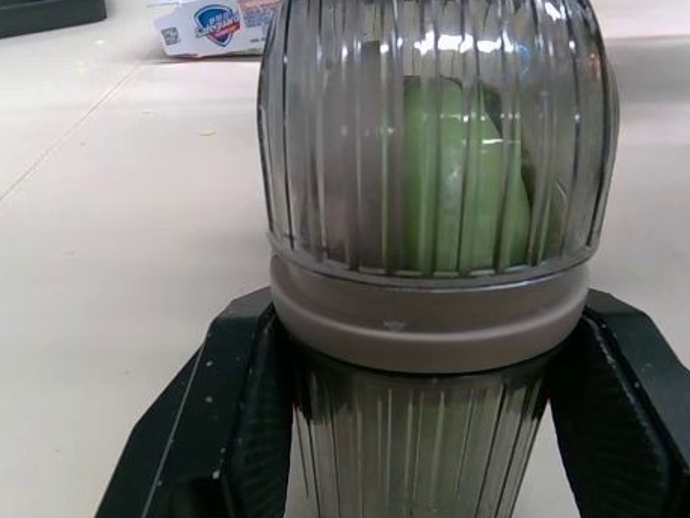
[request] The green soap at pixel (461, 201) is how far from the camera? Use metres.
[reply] 0.06
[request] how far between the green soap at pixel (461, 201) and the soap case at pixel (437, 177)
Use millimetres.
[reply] 4
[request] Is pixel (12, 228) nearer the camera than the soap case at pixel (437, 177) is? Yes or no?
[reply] No
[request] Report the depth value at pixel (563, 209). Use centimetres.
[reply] 7
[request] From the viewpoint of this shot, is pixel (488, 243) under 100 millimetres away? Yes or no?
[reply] Yes
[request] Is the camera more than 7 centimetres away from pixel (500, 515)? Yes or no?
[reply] Yes
